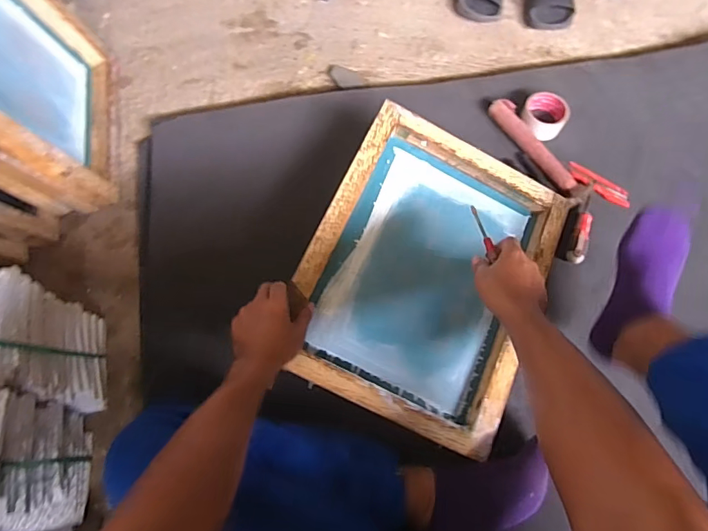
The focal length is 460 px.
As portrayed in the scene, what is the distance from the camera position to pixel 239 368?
0.57 meters

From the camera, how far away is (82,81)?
898mm

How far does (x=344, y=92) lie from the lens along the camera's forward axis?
36.37 inches

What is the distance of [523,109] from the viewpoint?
915mm

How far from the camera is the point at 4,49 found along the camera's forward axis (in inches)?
29.66

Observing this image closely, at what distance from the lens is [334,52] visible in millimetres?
1036

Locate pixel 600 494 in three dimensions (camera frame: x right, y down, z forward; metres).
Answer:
(0.185, 0.172, 0.341)

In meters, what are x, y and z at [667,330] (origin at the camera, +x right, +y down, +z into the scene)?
(0.386, 0.080, 0.561)

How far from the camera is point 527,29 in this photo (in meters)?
1.06

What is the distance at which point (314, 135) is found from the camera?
0.90m

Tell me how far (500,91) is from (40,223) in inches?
36.64

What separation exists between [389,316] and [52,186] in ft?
1.99

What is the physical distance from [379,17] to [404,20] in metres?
0.06

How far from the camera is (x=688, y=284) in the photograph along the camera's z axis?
820 millimetres

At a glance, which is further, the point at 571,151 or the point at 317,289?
the point at 571,151

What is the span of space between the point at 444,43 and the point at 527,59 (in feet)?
0.63

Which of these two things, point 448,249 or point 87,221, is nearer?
point 448,249

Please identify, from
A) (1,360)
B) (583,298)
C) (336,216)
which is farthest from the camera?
(583,298)

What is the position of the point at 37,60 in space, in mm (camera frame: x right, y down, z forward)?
(-565, -366, 812)

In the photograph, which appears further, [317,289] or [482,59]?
[482,59]

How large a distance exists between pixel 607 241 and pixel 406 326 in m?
0.41

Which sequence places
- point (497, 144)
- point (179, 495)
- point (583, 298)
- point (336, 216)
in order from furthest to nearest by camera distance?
point (497, 144), point (583, 298), point (336, 216), point (179, 495)

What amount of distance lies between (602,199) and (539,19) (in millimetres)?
496
